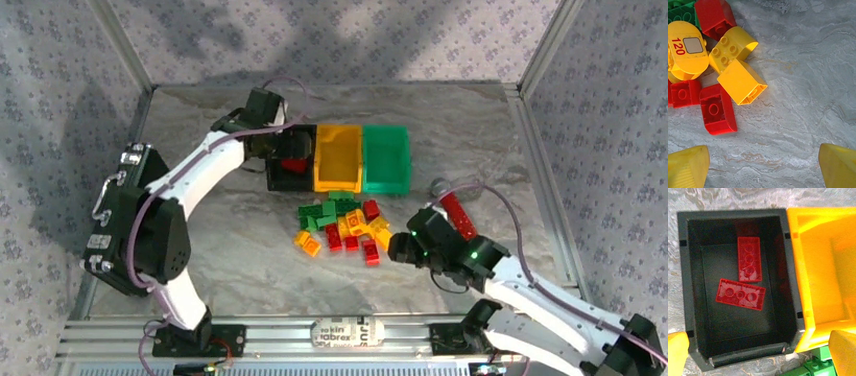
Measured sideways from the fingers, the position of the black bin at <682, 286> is 7.3 cm to the left.
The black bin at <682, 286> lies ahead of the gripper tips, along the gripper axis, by 6.3 cm.
